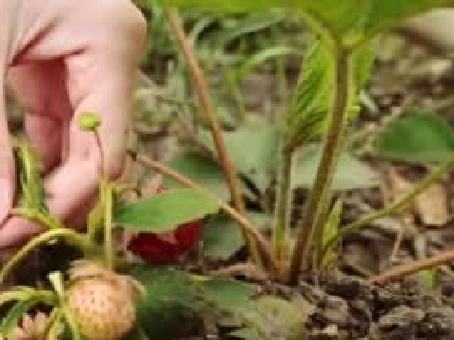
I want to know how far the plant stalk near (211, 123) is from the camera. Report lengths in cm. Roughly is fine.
67 cm.
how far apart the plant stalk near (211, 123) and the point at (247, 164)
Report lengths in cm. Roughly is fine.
5 cm.
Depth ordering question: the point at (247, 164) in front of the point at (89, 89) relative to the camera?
No.
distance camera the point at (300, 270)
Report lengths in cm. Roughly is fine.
64 cm.
